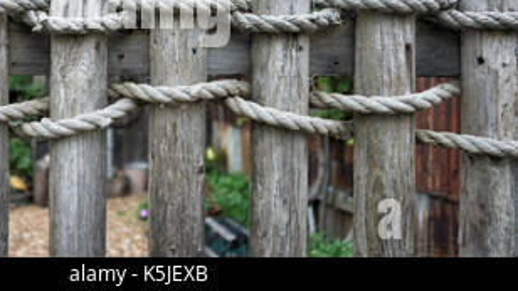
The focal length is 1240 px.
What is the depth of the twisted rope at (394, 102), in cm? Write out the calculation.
Opposite edges: (309, 102), (459, 92)
True span ≈ 16.5 cm
Span in the image = √((459 − 309)² + (102 − 92)²) = 150 px
Distance from the camera = focal length × true span ÷ span in the image = 1240 × 16.5 ÷ 150 = 136.4 cm
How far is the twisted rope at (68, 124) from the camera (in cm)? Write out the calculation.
Opposite edges: (19, 135), (137, 107)
True span ≈ 13.3 cm
Span in the image = √((137 − 19)² + (135 − 107)²) = 121 px
Distance from the camera = focal length × true span ÷ span in the image = 1240 × 13.3 ÷ 121 = 136.3 cm
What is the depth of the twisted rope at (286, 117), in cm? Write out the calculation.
Opposite edges: (226, 104), (351, 134)
True span ≈ 14.1 cm
Span in the image = √((351 − 226)² + (134 − 104)²) = 129 px
Distance from the camera = focal length × true span ÷ span in the image = 1240 × 14.1 ÷ 129 = 135.5 cm
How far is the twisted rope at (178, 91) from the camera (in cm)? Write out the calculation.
Opposite edges: (110, 94), (249, 91)
True span ≈ 15.4 cm
Span in the image = √((249 − 110)² + (94 − 91)²) = 139 px
Distance from the camera = focal length × true span ÷ span in the image = 1240 × 15.4 ÷ 139 = 137.4 cm
